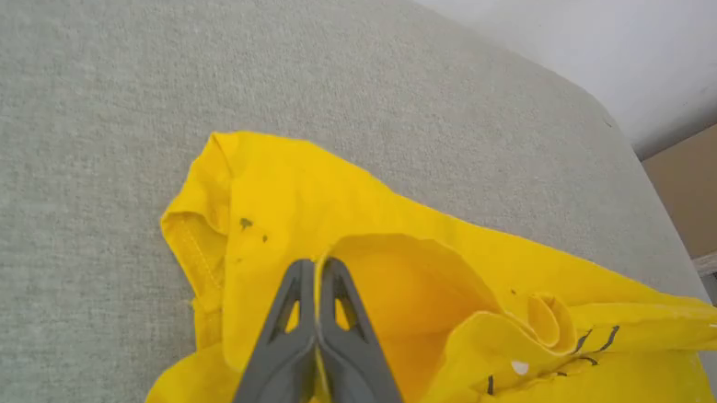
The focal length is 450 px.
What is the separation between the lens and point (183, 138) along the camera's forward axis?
0.190 meters

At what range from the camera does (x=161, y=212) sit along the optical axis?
17.0cm

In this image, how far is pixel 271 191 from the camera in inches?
6.55

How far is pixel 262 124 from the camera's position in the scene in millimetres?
219

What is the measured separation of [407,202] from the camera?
21.9cm

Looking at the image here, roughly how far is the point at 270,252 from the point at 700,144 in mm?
1041

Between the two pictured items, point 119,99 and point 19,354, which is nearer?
point 19,354

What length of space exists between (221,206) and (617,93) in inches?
36.64

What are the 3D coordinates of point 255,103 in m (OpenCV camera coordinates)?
(-0.051, -0.049, 0.224)

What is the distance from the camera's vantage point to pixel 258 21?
0.259 m

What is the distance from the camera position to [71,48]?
18.1cm

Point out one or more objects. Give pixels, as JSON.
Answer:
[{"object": "cloth", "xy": [391, 282]}]

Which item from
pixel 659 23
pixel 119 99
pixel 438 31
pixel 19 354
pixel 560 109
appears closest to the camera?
pixel 19 354

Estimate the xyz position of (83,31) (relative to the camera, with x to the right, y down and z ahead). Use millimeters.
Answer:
(-119, -74, 189)

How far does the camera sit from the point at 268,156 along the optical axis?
0.175 meters

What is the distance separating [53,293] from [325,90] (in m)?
0.171

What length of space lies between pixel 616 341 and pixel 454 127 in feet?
0.554

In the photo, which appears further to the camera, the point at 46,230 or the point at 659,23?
the point at 659,23
